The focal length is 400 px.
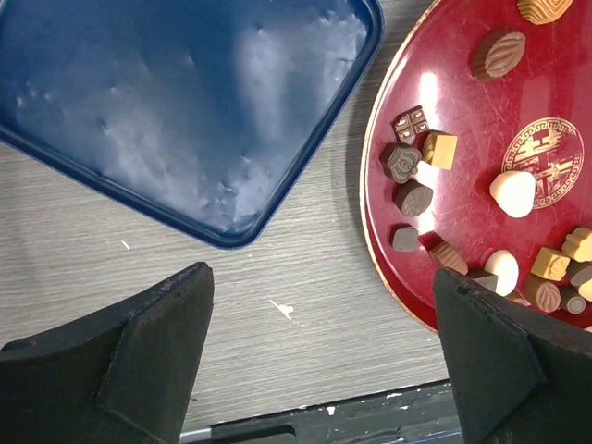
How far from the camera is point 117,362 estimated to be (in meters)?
0.085

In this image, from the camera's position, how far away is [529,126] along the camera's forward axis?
27.8 cm

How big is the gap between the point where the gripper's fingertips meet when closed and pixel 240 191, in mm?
138

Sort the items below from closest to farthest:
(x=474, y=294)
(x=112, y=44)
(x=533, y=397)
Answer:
(x=533, y=397) < (x=474, y=294) < (x=112, y=44)

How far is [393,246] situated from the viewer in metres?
0.291

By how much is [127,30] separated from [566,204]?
13.19 inches

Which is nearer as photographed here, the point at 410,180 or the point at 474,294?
the point at 474,294

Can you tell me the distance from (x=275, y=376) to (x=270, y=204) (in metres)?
0.149

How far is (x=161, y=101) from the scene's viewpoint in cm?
24.9

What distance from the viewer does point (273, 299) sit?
306mm

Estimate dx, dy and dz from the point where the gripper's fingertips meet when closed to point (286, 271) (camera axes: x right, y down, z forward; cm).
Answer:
(-1.6, 1.8, 15.1)

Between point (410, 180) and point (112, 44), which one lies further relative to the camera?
point (410, 180)

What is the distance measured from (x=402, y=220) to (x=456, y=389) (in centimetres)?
18.4

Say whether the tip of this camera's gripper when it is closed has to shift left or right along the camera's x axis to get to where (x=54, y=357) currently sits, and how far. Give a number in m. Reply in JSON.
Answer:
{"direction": "left", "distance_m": 0.049}

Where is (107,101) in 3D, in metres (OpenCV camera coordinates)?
(-0.111, -0.072, 0.246)

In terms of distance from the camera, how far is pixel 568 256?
0.307 metres

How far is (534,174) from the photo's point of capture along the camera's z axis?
0.956 ft

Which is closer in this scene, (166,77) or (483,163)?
(166,77)

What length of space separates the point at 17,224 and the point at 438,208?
0.285 m

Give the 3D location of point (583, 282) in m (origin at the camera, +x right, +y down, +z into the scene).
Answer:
(0.242, 0.051, 0.315)

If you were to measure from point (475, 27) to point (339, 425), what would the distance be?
0.338m

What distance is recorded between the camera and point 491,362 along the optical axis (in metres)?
0.092

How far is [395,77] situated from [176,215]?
0.170m

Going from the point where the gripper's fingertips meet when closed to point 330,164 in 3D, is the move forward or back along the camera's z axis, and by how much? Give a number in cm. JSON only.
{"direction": "forward", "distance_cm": 12.6}

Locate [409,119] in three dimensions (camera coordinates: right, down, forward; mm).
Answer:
(76, -68, 262)

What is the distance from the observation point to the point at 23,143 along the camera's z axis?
24.7 centimetres

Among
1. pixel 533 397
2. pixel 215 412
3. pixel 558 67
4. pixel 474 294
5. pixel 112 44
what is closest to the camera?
pixel 533 397
